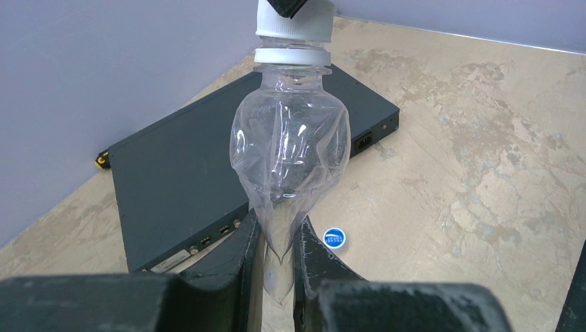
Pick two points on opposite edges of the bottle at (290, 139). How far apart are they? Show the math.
Actual size ≈ 10.3 cm
Edge pixels: (290, 19), (290, 288)
Size in the image = 288 - 19 = 269 px
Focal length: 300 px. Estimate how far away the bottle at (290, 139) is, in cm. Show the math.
Depth = focal length * actual size / size in the image = 300 * 10.3 / 269 = 11.5 cm
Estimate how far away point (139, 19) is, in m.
0.54
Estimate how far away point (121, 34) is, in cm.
53.0
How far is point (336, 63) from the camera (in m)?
0.64
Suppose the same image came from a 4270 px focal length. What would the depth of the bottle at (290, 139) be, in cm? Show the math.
Depth = focal length * actual size / size in the image = 4270 * 10.3 / 269 = 163.5 cm
